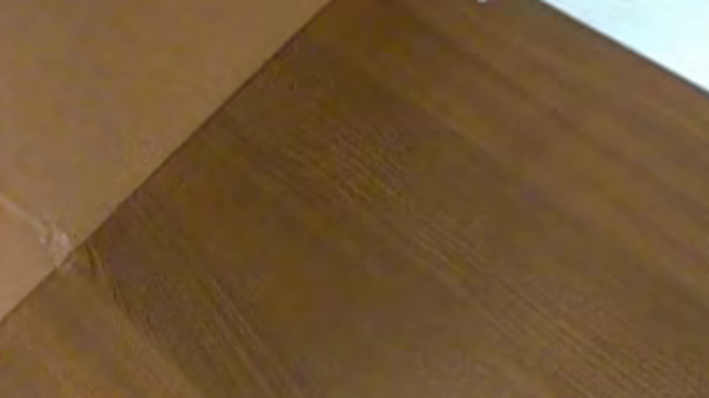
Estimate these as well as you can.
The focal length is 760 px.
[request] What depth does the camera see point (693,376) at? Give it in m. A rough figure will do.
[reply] approximately 0.49 m
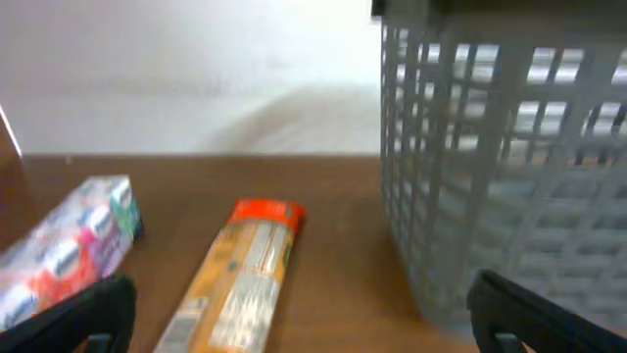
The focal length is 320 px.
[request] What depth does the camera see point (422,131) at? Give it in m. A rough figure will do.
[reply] approximately 0.23 m
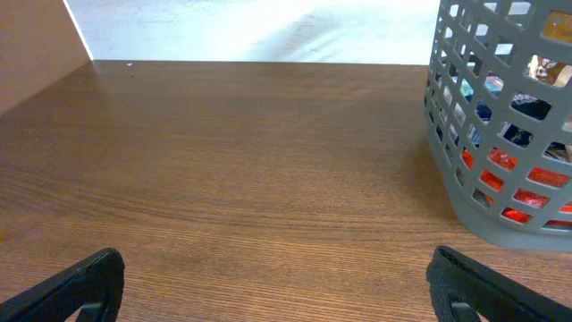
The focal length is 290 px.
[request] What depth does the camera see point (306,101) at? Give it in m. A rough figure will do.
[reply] approximately 0.48 m
